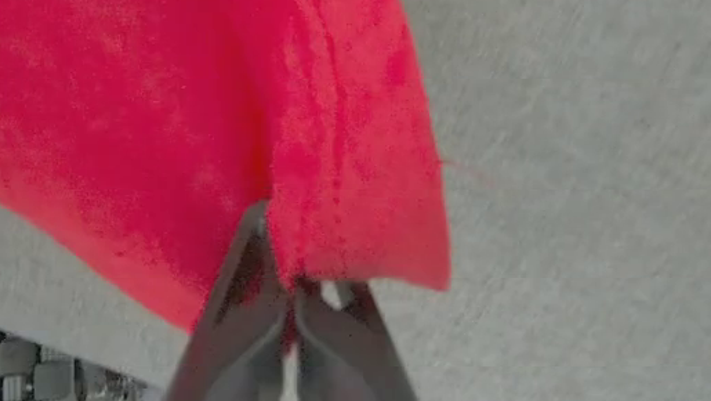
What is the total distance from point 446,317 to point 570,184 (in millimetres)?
46

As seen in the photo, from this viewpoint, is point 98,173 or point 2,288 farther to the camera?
point 2,288

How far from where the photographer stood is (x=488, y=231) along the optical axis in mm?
175

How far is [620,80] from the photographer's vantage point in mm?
163

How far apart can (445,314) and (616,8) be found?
0.085 meters

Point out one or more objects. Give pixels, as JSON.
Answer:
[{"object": "garment", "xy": [352, 191]}]

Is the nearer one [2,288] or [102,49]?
[102,49]

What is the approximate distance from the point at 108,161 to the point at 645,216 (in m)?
0.128

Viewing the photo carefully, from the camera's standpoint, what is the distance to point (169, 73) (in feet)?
0.407

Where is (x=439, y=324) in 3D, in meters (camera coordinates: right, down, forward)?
(0.021, 0.032, 0.182)

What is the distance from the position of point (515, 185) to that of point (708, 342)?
0.214 feet

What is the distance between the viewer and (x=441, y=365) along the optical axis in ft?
0.603

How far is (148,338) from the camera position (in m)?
0.172

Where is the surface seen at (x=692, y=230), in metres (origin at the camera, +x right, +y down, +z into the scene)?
(0.082, 0.007, 0.174)

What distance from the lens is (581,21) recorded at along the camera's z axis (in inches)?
6.21

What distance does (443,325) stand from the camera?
0.182 metres

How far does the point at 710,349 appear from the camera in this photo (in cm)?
18.5
